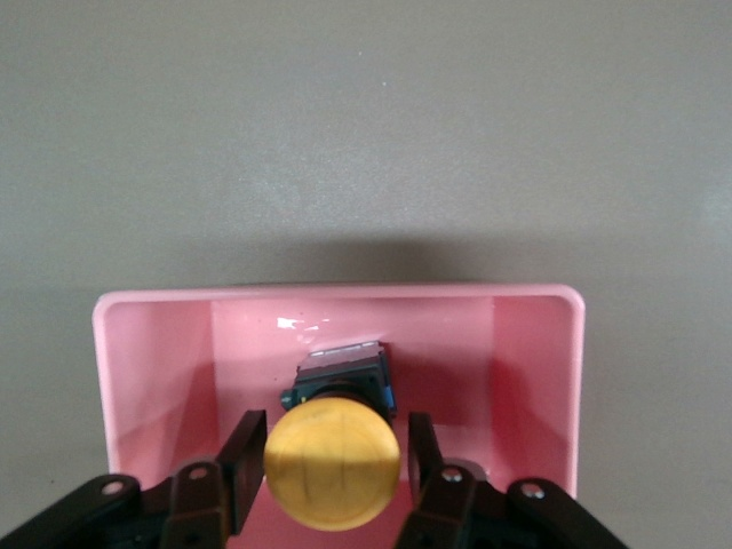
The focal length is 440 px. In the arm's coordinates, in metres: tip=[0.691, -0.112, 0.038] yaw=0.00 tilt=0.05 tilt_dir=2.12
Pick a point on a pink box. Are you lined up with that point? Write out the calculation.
Pink box: at (486, 355)
Spot straight below the gripper: (339, 437)
Offset right in the picture ≈ 0.063 m
Offset up in the picture ≈ 0.020 m
Picture right, in the arm's axes = (cos(yaw), sin(yaw)) = (cos(0.00), sin(0.00)) = (1.000, 0.000)
Picture up, in the arm's axes = (-sin(yaw), cos(yaw)) = (0.000, 1.000)
Move = offset right · picture right + offset up · picture up = 0.063 · (1.000, 0.000) + 0.020 · (0.000, 1.000) = (0.063, 0.020) m
Goal = tip + move = (0.691, -0.112) + (0.063, 0.020) = (0.754, -0.092) m
Length of the move = √(0.063² + 0.020²) = 0.066 m
Lined up (within 0.02 m)? 0.066 ≥ 0.02, so no
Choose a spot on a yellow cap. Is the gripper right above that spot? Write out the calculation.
Yellow cap: at (332, 452)
Spot straight below the gripper: (339, 437)
Offset right in the picture ≈ 0.002 m
Offset up in the picture ≈ 0.014 m (measured parallel to the ground, though from here the point appears below the landing spot)
Picture right, in the arm's axes = (cos(yaw), sin(yaw)) = (cos(0.00), sin(0.00)) = (1.000, 0.000)
Picture up, in the arm's axes = (-sin(yaw), cos(yaw)) = (0.000, 1.000)
Move = offset right · picture right + offset up · picture up = 0.002 · (1.000, 0.000) + 0.014 · (0.000, 1.000) = (0.002, 0.014) m
Goal = tip + move = (0.691, -0.112) + (0.002, 0.014) = (0.693, -0.098) m
Length of the move = √(0.002² + 0.014²) = 0.014 m
Lined up (within 0.02 m)? 0.014 < 0.02, so yes
